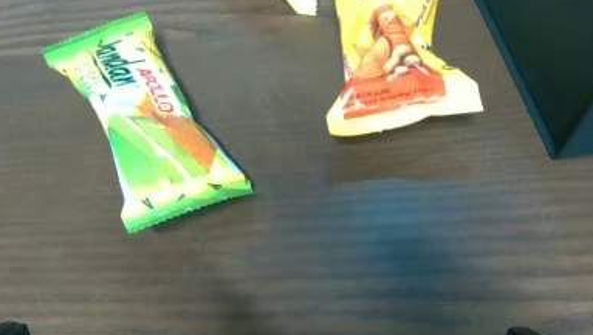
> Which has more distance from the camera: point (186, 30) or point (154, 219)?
point (186, 30)
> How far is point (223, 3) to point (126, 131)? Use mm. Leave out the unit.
127
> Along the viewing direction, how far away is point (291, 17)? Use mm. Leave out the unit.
296
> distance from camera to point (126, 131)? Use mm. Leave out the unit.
217
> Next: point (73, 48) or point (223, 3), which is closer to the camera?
point (73, 48)
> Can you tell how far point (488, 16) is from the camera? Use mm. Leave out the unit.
282
